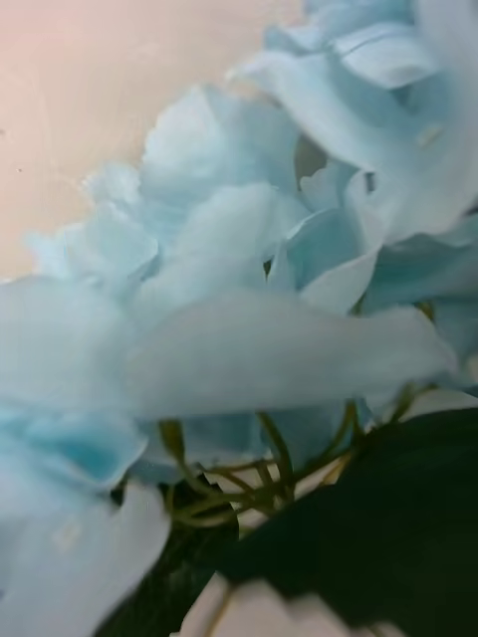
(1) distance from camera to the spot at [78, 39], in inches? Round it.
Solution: I'd say 4 inches.
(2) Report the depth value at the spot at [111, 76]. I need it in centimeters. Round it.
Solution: The spot at [111, 76] sits about 11 centimeters away.
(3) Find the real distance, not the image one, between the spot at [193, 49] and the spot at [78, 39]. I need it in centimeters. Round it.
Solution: Around 3 centimeters, point to point.
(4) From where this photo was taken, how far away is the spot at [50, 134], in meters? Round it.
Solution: Approximately 0.11 meters.
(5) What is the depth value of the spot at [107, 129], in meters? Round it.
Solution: Close to 0.11 meters.
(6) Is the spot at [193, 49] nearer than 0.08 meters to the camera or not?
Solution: nope
